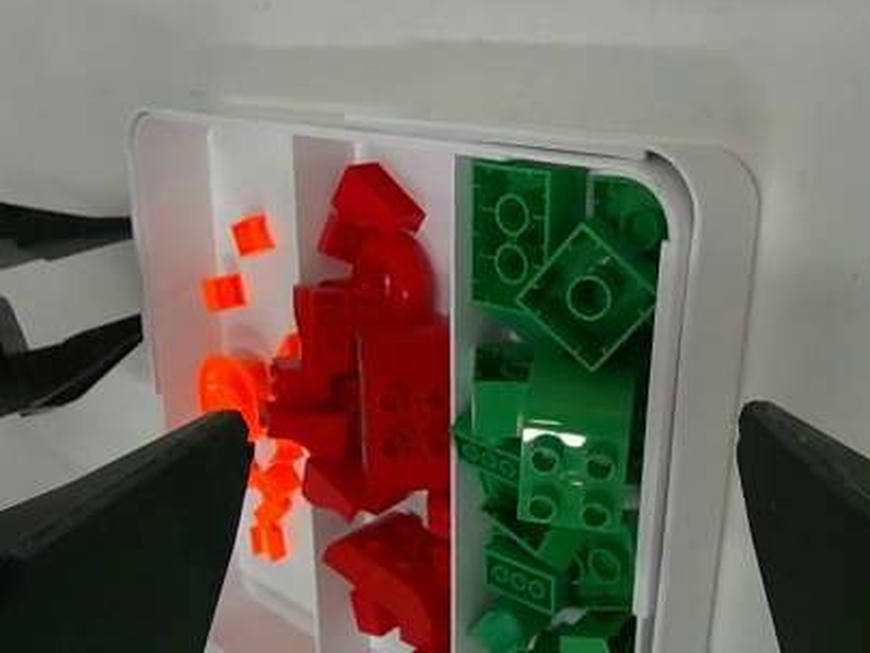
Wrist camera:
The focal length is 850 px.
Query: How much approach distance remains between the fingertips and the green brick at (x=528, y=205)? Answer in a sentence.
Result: The remaining forward travel before the fingers are even with the green brick at (x=528, y=205) is 4.6 inches.
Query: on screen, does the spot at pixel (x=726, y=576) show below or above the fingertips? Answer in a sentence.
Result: In the image, the spot at pixel (x=726, y=576) is below the fingertips.
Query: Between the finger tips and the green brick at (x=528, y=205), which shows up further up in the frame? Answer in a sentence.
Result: In the frame, the green brick at (x=528, y=205) appears further up.
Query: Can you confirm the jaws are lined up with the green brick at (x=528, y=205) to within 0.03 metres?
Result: no
